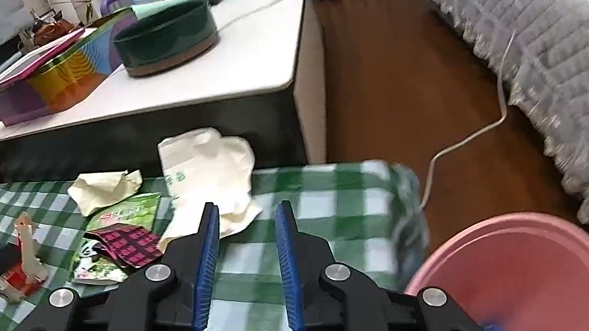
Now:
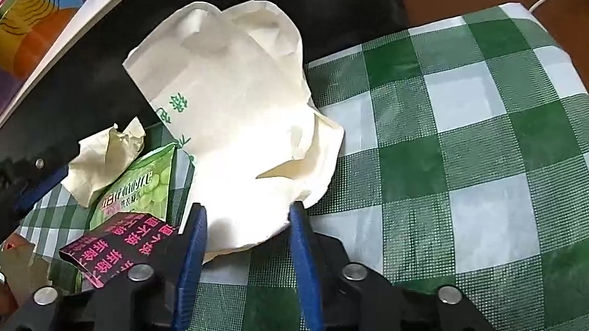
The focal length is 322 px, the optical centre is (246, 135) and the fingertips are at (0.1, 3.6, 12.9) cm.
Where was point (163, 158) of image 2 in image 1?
[152, 199]
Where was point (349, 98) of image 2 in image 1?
[264, 194]
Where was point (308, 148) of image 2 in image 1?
[237, 210]
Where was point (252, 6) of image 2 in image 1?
[236, 140]
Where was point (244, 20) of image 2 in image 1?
[230, 145]
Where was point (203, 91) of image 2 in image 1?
[195, 174]
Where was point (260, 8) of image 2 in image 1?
[239, 142]
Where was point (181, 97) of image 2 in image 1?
[183, 174]
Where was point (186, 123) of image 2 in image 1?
[180, 187]
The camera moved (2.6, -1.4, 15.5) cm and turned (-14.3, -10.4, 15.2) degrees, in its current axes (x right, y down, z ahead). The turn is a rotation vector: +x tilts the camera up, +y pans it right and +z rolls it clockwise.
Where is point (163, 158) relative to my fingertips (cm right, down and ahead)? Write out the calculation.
Match in image 1: (152, 199)
Lens distortion: small
Without the rotation = (152, 199) rotated by (14.3, 10.4, -15.2) degrees = (222, 131)
Parallax in x = 222 - 163 = 59 px
Pixels from centre = 222 - 246 = -24 px
Depth = (focal length · move right - pixels from centre · move ahead) / parallax = (322 · 2.6 - (-24) · 15.5) / 59 = (837.2 - (-372)) / 59 = 1209.2 / 59 = 20.5 cm
Right of the camera = (x - centre x) · depth / focal length = (163 - 246) · 20.5 / 322 = -5.3 cm
Down from the camera = (y - centre y) · depth / focal length = (158 - 135) · 20.5 / 322 = 1.5 cm
Offset = (right, down, depth) - fingertips = (-5.3, 1.5, 20.5) - (0.1, 3.6, 12.9) = (-5.4, -2.1, 7.6) cm
Between the fingers? no
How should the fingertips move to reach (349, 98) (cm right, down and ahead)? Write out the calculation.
Match in image 1: (264, 194)
Lens distortion: too large to triangulate
Depth ≈ 15.0 cm
Right of the camera ≈ 5.0 cm
Down from the camera ≈ -1.8 cm
Offset = (right, down, depth) - fingertips = (5.0, -1.8, 15.0) - (0.1, 3.6, 12.9) = (4.9, -5.4, 2.1) cm
Between the fingers? no
